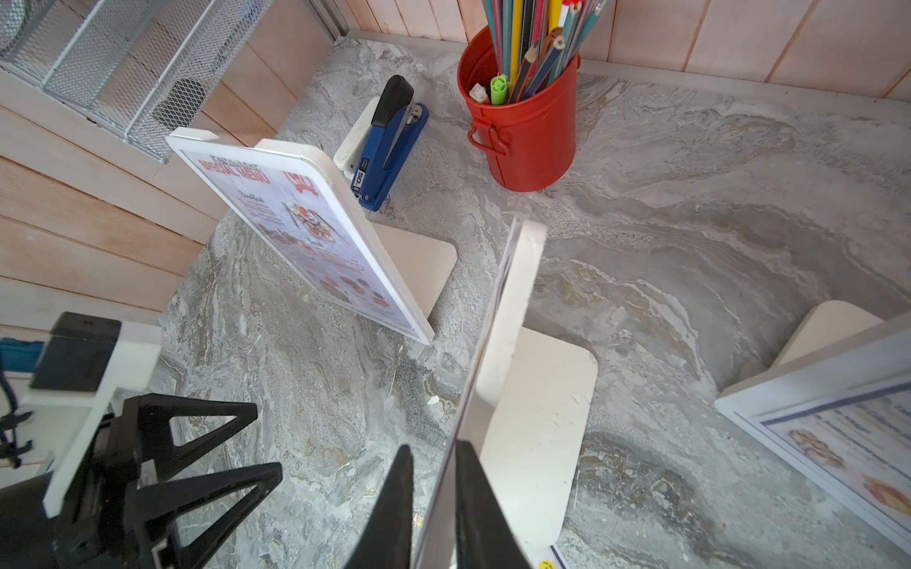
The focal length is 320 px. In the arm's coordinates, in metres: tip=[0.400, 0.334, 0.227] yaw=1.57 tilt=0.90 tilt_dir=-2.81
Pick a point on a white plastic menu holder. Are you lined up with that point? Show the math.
White plastic menu holder: at (377, 269)
Going straight down, the gripper lands at: (531, 431)
Offset right in the image ≈ -0.081 m
Offset up in the image ≈ 0.102 m
Image right, in the arm's axes = (cos(yaw), sin(yaw)) = (cos(1.57), sin(1.57)) = (0.001, 1.000)
Image up, in the arm's axes = (-sin(yaw), cos(yaw)) = (-1.000, 0.001)
Move = offset right * image right + offset up * image up = -0.081 * (0.001, 1.000) + 0.102 * (-1.000, 0.001) = (-0.102, -0.081) m
Goal = tip + move = (0.400, 0.334) + (-0.102, -0.081) = (0.298, 0.253) m
Length of the move = sqrt((-0.102)^2 + (-0.081)^2) = 0.130 m
Lined up (within 0.02 m)? 0.130 >= 0.02, so no
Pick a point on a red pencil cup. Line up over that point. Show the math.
Red pencil cup: at (526, 131)
Going straight down, the gripper lands at: (531, 431)
Offset right in the image ≈ 0.029 m
Offset up in the image ≈ 0.219 m
Image right, in the arm's axes = (cos(yaw), sin(yaw)) = (cos(1.57), sin(1.57)) = (0.001, 1.000)
Image up, in the arm's axes = (-sin(yaw), cos(yaw)) = (-1.000, 0.001)
Move = offset right * image right + offset up * image up = 0.029 * (0.001, 1.000) + 0.219 * (-1.000, 0.001) = (-0.219, 0.029) m
Goal = tip + move = (0.400, 0.334) + (-0.219, 0.029) = (0.181, 0.363) m
Length of the move = sqrt((-0.219)^2 + 0.029^2) = 0.221 m
Lined up to begin with (within 0.02 m)? 0.221 >= 0.02, so no
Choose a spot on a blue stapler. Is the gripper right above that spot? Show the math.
Blue stapler: at (375, 149)
Going straight down, the gripper lands at: (531, 431)
Offset right in the image ≈ -0.152 m
Offset up in the image ≈ 0.296 m
Image right, in the arm's axes = (cos(yaw), sin(yaw)) = (cos(1.57), sin(1.57)) = (0.001, 1.000)
Image up, in the arm's axes = (-sin(yaw), cos(yaw)) = (-1.000, 0.001)
Move = offset right * image right + offset up * image up = -0.152 * (0.001, 1.000) + 0.296 * (-1.000, 0.001) = (-0.296, -0.152) m
Goal = tip + move = (0.400, 0.334) + (-0.296, -0.152) = (0.104, 0.182) m
Length of the move = sqrt((-0.296)^2 + (-0.152)^2) = 0.333 m
Lined up (within 0.02 m)? 0.333 >= 0.02, so no
